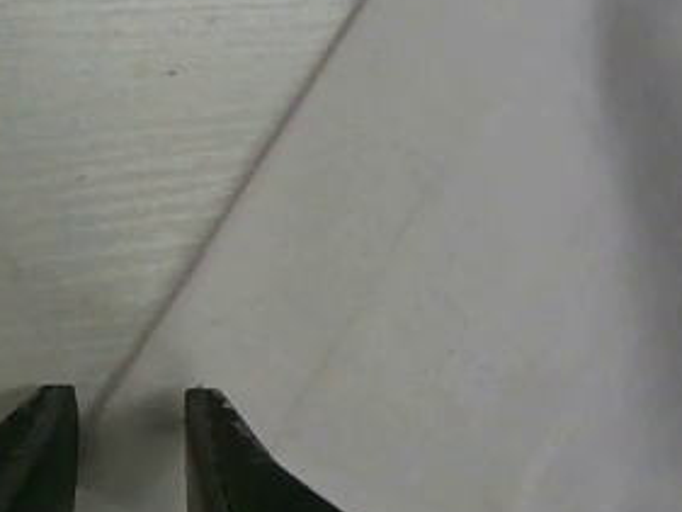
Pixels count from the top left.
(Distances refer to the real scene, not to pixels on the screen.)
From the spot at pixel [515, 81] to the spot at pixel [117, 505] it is 4 in.
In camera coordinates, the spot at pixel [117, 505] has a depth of 6 in.
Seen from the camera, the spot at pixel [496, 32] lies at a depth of 7 in.
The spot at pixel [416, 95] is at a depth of 7 in.
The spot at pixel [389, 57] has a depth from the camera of 6 in.
